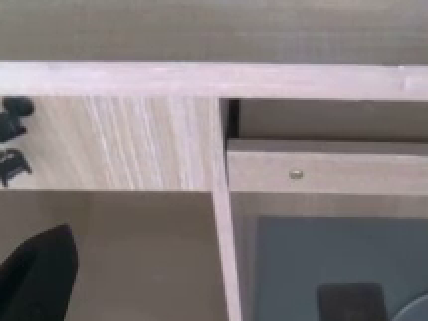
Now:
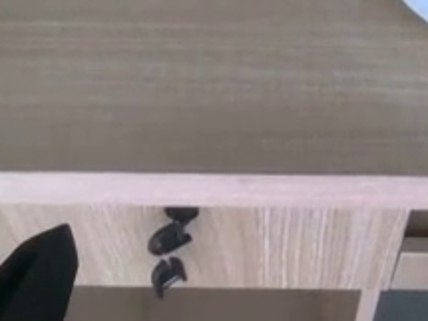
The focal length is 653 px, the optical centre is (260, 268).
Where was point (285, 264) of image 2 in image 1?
[126, 163]
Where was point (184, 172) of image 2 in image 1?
[2, 60]
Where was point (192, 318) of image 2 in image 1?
[117, 266]
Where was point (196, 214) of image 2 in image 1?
[32, 108]
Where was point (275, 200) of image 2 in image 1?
[84, 86]
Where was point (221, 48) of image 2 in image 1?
out of view
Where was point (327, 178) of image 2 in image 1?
[123, 63]
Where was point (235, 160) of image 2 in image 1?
[46, 49]
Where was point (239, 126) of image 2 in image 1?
[57, 24]
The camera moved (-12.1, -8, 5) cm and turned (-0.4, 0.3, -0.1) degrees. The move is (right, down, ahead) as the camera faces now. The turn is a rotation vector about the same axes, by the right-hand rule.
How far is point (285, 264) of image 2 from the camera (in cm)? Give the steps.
Same point in image 1: (126, 163)
Lens distortion: small
Corrected for the turn = (126, 163) rotated by (0.4, -0.3, 0.1) degrees = (122, 158)
Shift in x = 122 - 285 = -163 px
Pixels from centre = 122 - 260 = -138 px
Depth = (focal length * move right - pixels from centre * move ahead) / shift = (653 * (-12.1) - (-138) * 5) / (-163) = (-7901.3 - (-690)) / (-163) = -7211.3 / (-163) = 44.2 cm
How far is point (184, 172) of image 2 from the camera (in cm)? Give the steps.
Same point in image 1: (2, 60)
Lens distortion: small
Corrected for the turn = (2, 60) rotated by (0.4, -0.3, 0.1) degrees = (-2, 54)
Shift in x = -2 - 184 = -186 px
Pixels from centre = -2 - 260 = -262 px
Depth = (focal length * move right - pixels from centre * move ahead) / shift = (653 * (-12.1) - (-262) * 5) / (-186) = (-7901.3 - (-1310)) / (-186) = -6591.3 / (-186) = 35.4 cm
